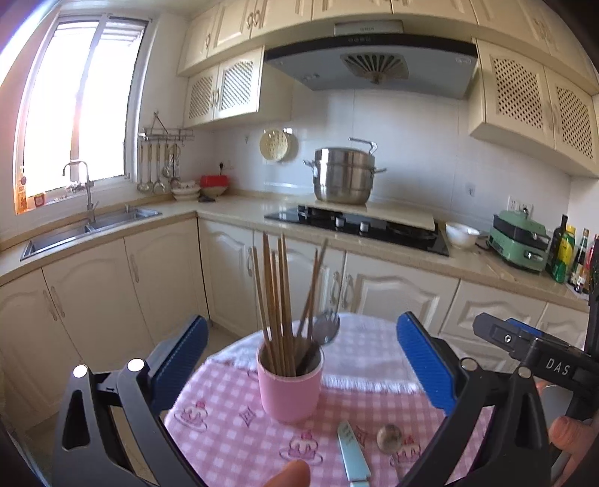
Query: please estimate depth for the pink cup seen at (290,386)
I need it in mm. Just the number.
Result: 220
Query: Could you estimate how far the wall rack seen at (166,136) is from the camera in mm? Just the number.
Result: 1288
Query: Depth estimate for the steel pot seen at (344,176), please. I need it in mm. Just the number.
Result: 922
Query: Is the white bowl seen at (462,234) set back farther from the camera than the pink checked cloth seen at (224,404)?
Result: Yes
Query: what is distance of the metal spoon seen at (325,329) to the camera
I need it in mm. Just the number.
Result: 266
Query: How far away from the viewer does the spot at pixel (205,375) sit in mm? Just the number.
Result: 318
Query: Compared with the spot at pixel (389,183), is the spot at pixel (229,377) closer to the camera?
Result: Yes
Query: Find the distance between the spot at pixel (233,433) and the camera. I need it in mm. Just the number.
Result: 227
